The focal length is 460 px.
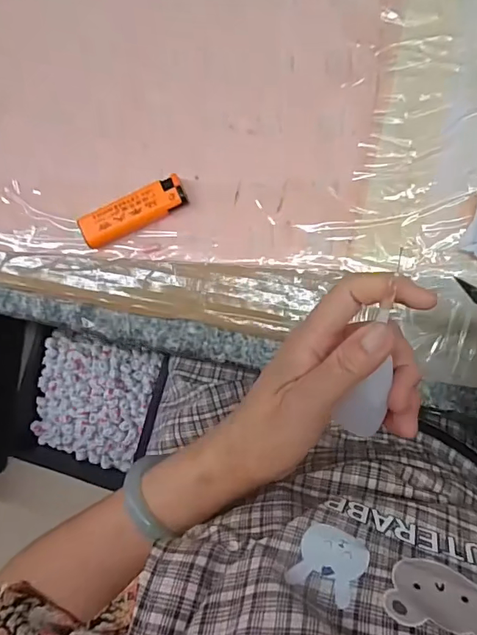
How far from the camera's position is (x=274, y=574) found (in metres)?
0.191

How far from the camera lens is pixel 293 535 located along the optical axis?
212 millimetres

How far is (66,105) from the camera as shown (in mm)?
371

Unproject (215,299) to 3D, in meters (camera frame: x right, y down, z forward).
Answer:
(-0.015, -0.012, 0.339)

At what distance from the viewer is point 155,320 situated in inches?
14.12

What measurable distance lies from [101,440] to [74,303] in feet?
2.618

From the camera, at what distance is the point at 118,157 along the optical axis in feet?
1.211

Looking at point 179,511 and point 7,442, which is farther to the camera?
point 7,442

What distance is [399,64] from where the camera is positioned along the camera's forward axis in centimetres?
33.3

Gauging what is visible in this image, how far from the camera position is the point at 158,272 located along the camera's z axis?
35.4 cm

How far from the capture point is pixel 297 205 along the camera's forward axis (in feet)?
1.102

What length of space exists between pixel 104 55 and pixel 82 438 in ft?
3.007

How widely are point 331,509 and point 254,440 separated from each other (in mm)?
54

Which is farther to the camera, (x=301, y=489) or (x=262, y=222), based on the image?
(x=262, y=222)

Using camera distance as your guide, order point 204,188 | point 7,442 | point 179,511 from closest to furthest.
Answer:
point 179,511
point 204,188
point 7,442

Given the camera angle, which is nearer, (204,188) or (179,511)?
(179,511)

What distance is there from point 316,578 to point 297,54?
345mm

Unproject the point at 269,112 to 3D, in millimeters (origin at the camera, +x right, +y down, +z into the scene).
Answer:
(25, -148, 347)

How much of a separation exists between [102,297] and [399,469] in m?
0.249

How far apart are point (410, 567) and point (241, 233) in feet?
0.791

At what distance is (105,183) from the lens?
37.1cm

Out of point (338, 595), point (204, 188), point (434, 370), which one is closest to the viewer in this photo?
point (338, 595)

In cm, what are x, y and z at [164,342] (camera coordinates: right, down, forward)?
(-5.4, 2.0, 35.5)
